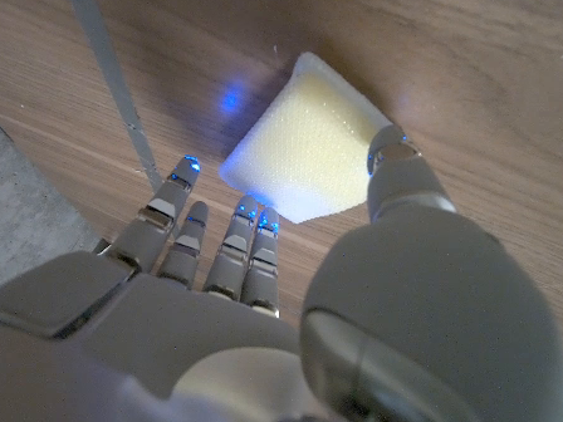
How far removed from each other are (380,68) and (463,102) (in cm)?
3.7

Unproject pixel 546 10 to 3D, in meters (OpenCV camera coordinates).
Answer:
(0.081, -0.057, 0.103)

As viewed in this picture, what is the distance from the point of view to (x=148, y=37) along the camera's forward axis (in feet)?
0.484

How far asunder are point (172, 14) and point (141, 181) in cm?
18.8

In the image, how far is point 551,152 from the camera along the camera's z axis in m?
0.139

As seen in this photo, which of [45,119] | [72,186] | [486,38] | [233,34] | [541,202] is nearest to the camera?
[486,38]

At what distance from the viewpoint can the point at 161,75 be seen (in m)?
0.166

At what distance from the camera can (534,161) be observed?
5.68 inches

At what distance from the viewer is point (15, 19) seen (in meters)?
0.163

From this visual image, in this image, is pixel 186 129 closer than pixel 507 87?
No

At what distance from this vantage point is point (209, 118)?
7.17 inches

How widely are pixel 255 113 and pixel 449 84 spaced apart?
0.092 m

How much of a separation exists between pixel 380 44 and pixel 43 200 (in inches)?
19.85

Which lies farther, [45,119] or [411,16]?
[45,119]

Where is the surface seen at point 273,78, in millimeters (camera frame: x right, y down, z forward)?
(-5, -62, 147)

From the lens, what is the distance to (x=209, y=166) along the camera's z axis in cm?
22.5

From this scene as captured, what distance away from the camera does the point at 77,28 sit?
6.13 inches

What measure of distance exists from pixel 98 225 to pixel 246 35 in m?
0.492

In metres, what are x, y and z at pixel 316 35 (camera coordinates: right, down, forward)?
(0.013, -0.068, 0.126)

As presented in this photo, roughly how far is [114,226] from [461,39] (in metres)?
0.500

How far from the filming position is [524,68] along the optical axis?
117 millimetres

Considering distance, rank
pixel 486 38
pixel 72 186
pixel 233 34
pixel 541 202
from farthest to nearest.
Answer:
pixel 72 186
pixel 541 202
pixel 233 34
pixel 486 38

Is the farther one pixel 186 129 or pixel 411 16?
pixel 186 129
